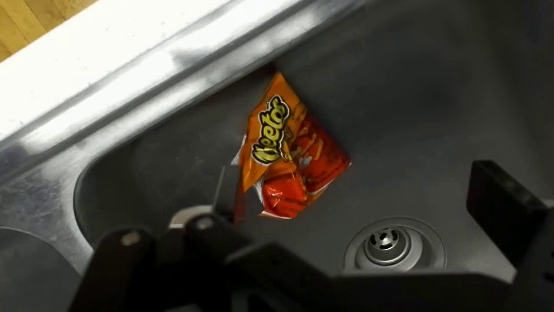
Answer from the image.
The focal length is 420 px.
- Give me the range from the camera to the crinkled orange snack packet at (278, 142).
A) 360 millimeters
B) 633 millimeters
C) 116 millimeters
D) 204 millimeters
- A
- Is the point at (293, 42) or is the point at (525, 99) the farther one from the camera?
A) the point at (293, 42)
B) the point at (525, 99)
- B
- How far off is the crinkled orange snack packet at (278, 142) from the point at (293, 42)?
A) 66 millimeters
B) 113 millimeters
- B
